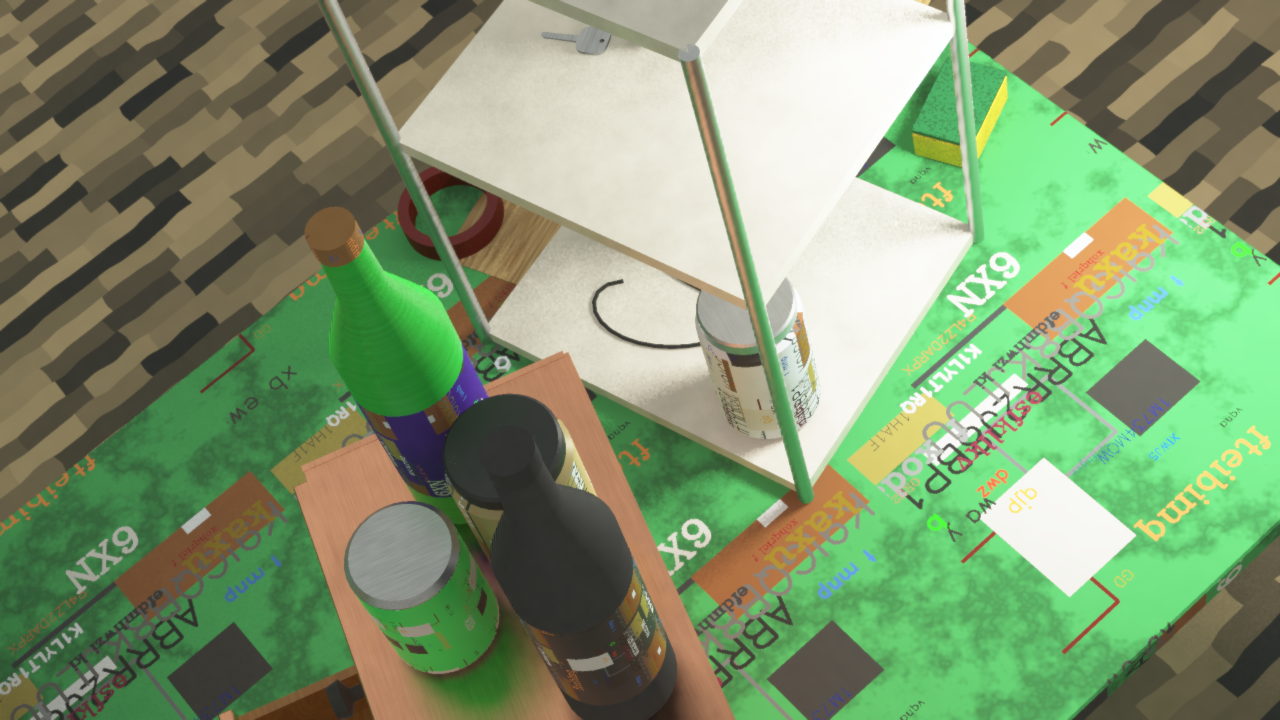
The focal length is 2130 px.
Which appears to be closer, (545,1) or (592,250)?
(545,1)

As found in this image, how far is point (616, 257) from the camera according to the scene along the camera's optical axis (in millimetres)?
1940

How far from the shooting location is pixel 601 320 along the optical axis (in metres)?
1.90

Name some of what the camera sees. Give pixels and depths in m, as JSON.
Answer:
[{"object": "can", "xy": [422, 587], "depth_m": 1.297}]

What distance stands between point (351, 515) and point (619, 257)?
1.800 feet

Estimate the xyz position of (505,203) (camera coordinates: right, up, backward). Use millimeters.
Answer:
(-127, 148, -2014)

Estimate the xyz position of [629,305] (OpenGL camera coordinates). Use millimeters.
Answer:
(-9, 49, -1911)

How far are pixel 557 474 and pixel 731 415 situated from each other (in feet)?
1.69

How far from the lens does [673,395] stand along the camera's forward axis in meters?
1.85

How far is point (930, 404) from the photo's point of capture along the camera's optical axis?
1820 mm

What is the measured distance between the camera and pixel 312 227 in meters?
1.21

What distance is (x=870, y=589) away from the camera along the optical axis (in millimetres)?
1743

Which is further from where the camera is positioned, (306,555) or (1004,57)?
(1004,57)

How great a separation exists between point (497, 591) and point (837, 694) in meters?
0.40

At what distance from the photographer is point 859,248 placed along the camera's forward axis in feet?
6.22

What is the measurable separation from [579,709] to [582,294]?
65.5 centimetres

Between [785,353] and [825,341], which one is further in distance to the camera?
[825,341]

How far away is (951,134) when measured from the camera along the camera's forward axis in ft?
6.27
